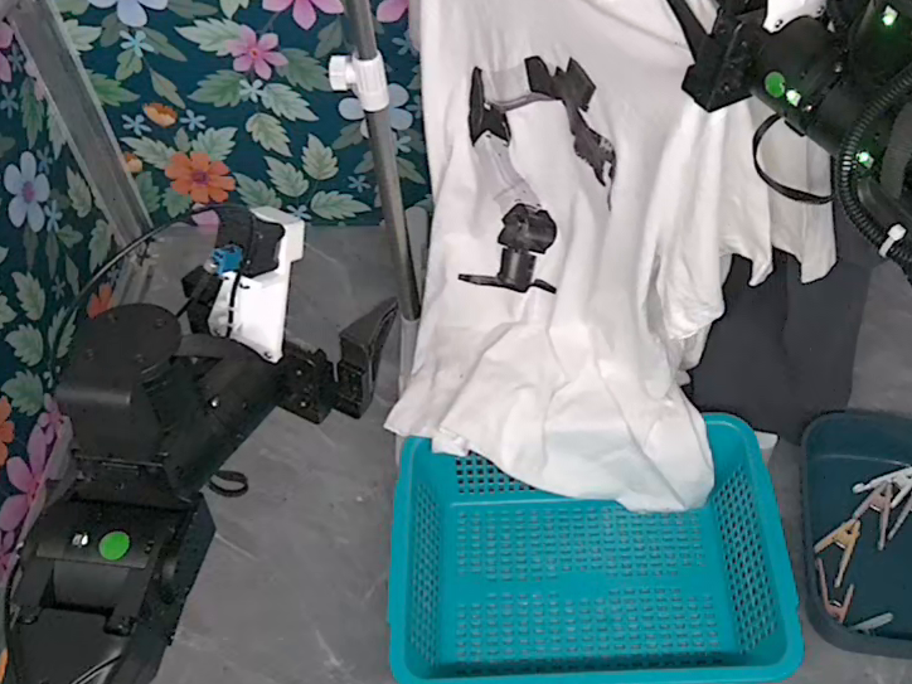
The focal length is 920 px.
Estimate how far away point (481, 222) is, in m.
0.948
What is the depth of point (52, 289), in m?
1.083
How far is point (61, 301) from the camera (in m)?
1.098
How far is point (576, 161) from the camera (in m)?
0.841
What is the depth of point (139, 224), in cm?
123.6
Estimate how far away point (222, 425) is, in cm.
55.7
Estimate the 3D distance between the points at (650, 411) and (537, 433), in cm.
11.5
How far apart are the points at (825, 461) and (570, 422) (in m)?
0.279
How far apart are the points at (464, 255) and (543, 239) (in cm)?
8.7
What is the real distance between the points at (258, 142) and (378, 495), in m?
0.473
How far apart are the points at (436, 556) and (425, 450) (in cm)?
10.7
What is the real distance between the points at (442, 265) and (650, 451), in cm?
29.0
